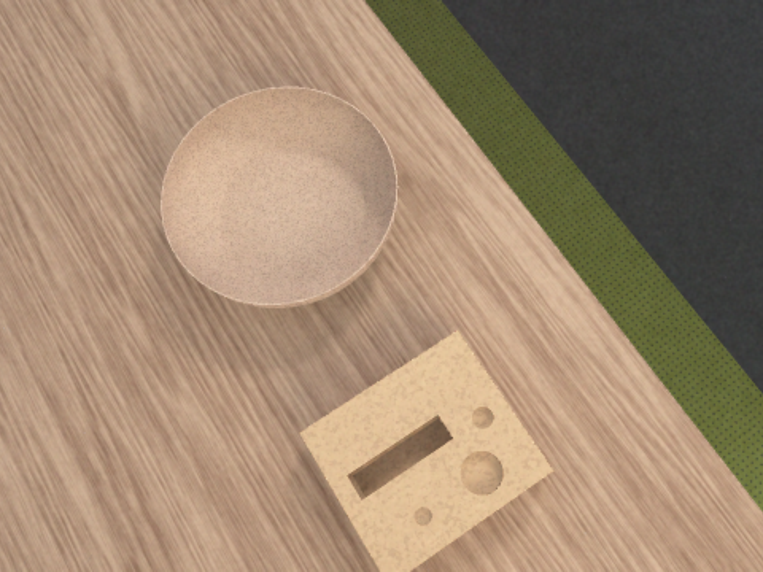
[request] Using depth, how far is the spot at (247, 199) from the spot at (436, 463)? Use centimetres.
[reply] 24.3
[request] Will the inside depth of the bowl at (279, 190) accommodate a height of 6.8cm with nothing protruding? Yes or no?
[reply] no
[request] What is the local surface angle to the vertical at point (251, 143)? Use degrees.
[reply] 54
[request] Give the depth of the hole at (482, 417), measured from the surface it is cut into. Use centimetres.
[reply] 0.4
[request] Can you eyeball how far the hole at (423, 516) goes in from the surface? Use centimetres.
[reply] 0.4
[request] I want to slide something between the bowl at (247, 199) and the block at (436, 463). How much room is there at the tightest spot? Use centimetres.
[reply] 6.7
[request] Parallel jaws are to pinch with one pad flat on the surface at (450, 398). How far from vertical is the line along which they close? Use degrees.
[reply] 0
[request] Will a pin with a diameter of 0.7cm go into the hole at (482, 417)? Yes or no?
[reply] yes
